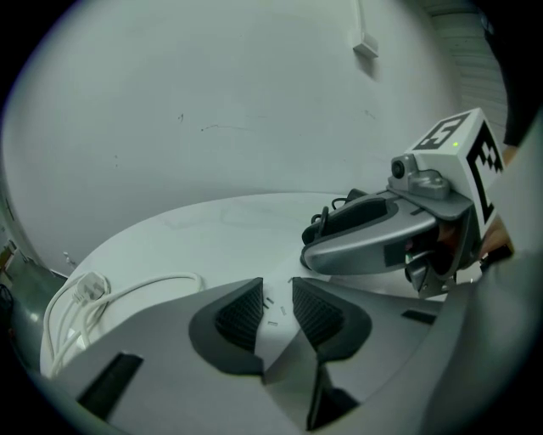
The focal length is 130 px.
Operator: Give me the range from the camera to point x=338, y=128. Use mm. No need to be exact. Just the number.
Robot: 331
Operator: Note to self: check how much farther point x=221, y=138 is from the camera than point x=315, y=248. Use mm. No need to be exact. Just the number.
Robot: 188
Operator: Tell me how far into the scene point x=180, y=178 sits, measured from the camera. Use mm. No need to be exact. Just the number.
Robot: 305
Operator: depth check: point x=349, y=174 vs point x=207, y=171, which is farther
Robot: point x=349, y=174
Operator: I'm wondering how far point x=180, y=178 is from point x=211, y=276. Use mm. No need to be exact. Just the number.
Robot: 303
